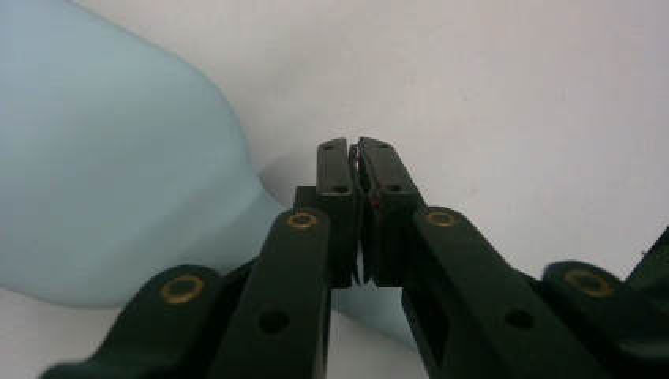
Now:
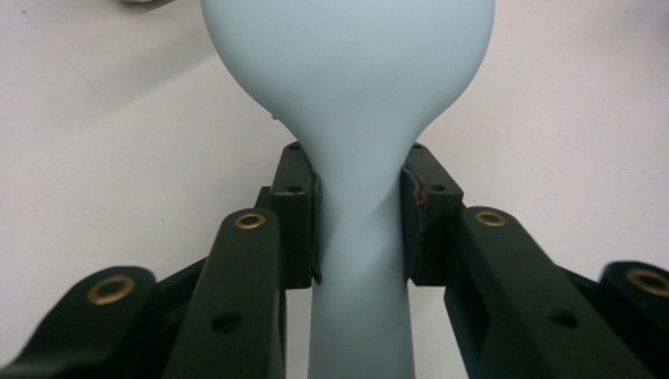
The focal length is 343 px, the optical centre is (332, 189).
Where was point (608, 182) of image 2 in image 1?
[630, 85]
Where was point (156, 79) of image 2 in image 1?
out of view
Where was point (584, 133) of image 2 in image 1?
[615, 22]
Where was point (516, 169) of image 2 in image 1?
[525, 63]
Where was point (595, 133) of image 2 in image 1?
[628, 22]
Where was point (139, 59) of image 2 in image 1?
out of view
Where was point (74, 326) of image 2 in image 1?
on the gripper
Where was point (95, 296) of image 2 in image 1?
on the gripper
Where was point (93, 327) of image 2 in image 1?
on the gripper
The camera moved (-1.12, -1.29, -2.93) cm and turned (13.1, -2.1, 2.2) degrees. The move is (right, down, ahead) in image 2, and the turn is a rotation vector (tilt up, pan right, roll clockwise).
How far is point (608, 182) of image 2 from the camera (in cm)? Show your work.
In image 1: (630, 85)
Lens distortion: small
Corrected for the turn = (630, 85) rotated by (-13.1, 2.1, -2.2) degrees = (636, 153)
Disparity in y = 153 - 182 = -29 px
Pixels from centre = 153 - 189 = -36 px
Depth = (focal length * move down - pixels from centre * move ahead) / disparity = (343 * (-1.29) - (-36) * (-2.93)) / (-29) = (-442.47 - 105.48) / (-29) = -547.95 / (-29) = 18.9 cm
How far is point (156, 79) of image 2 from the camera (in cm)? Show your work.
In image 1: out of view, so can't triangulate
Estimated depth ~ 17.9 cm
